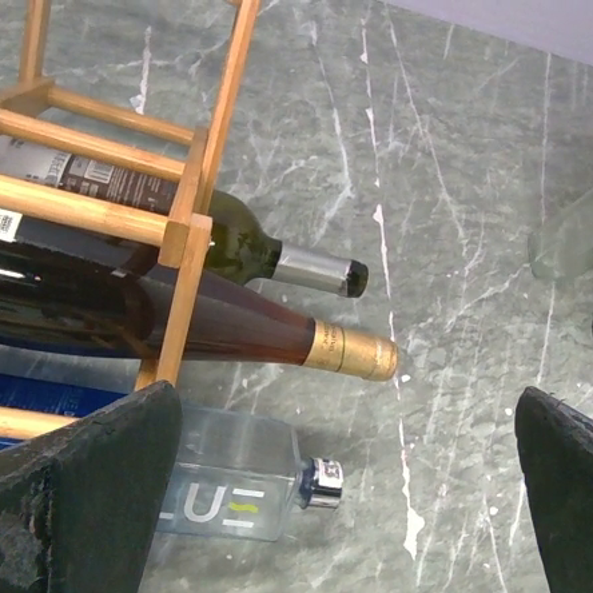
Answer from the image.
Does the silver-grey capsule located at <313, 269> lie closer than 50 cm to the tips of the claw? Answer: Yes.
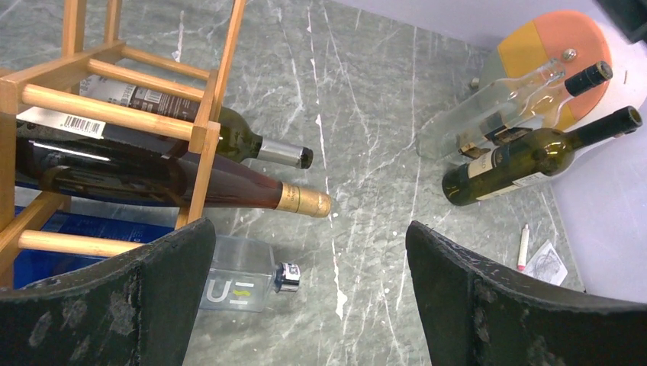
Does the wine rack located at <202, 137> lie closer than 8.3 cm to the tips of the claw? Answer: No.
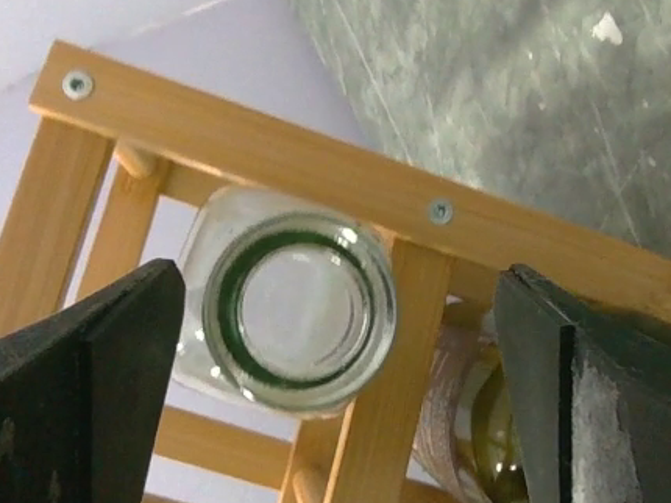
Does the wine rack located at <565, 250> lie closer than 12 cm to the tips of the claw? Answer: Yes.
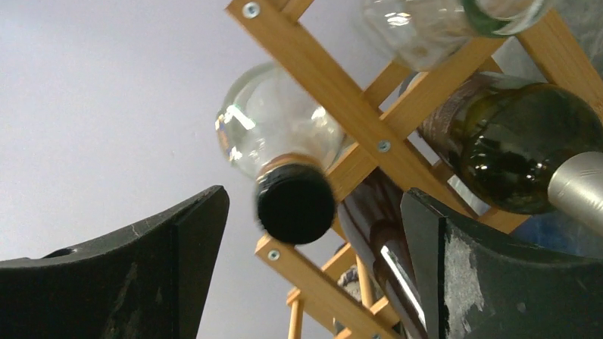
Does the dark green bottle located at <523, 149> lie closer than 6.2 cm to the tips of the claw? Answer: No.
